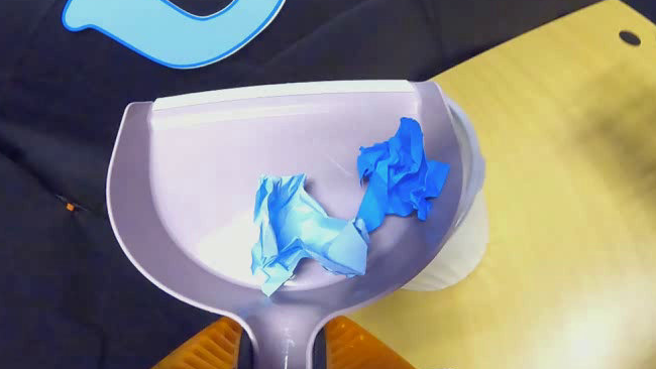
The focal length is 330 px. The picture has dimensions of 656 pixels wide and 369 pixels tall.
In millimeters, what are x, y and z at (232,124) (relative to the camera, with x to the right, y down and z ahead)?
(-47, -35, 154)

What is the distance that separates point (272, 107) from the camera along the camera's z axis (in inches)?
6.15

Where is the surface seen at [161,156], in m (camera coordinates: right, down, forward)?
(-0.084, -0.017, 0.147)

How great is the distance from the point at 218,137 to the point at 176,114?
0.028 meters

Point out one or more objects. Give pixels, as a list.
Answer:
- pale lilac dustpan [240,166]
- white ribbed garbage bin [464,227]

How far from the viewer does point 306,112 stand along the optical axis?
0.157 m

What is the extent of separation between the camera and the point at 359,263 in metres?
0.135

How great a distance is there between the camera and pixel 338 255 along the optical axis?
13.6 cm

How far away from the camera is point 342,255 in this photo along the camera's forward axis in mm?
136

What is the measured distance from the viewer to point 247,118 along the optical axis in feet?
0.508

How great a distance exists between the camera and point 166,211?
0.471 feet

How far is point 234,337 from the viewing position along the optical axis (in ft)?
0.329
